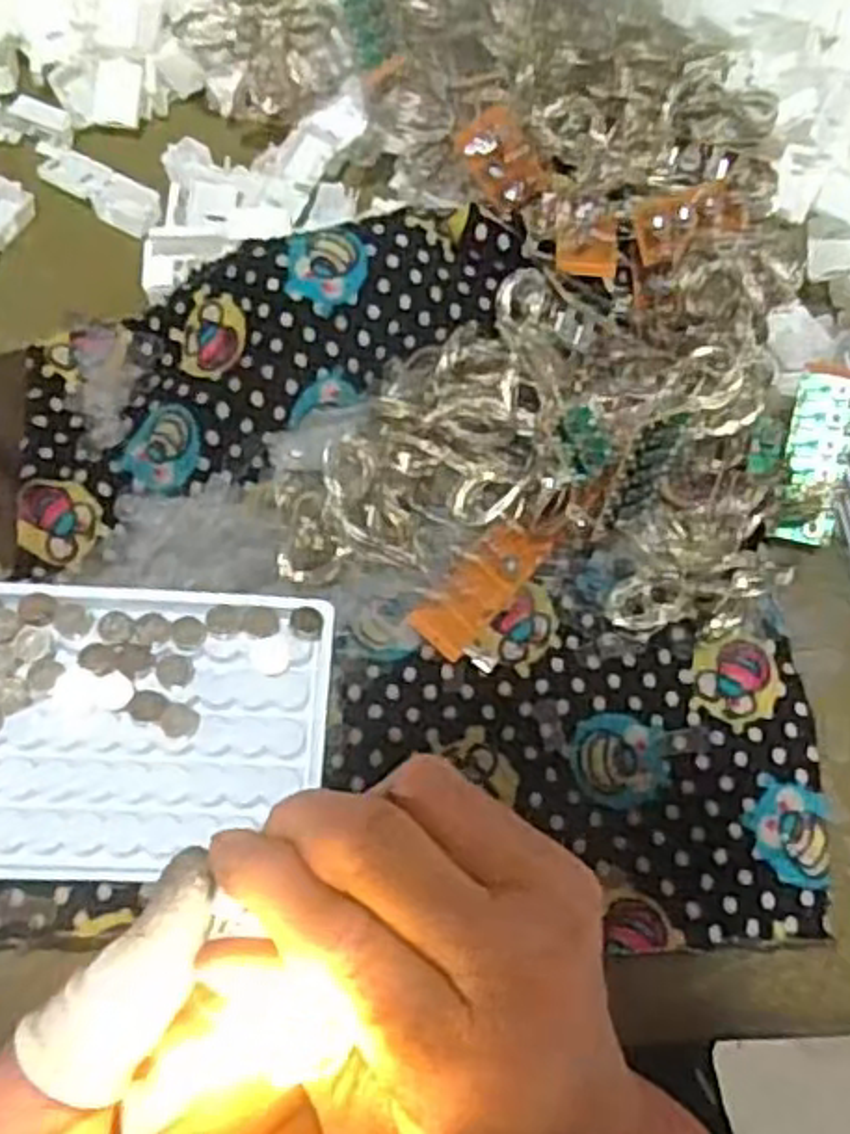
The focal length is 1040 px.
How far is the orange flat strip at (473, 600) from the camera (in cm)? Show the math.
Endpoints: (547, 527), (434, 652)
Real size ≈ 5.8 cm
Size in the image = √((547 − 434)² + (652 − 527)²) = 169 px
Distance = focal length × real size / size in the image = 1040 × 5.8 / 169 = 35.7 cm
